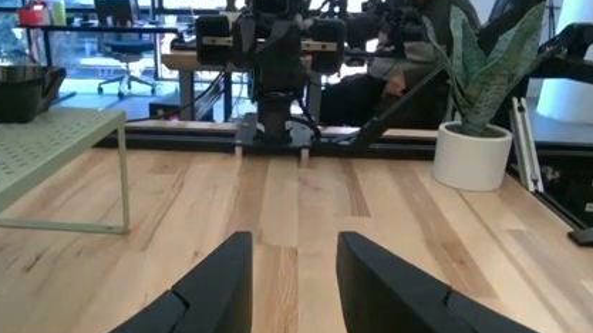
point (478, 318) z-depth: 68 millimeters
point (566, 258) vs point (329, 93) nearer: point (566, 258)
camera distance point (578, 177) minus point (73, 124): 381 millimeters
camera depth of point (222, 320): 65 millimeters
spatial distance point (24, 128) to point (73, 124): 39 millimeters
depth of point (24, 128): 373 millimeters
point (329, 93) to point (566, 258) straight line: 1967 millimeters
real distance point (478, 318) to point (222, 320): 37 millimeters
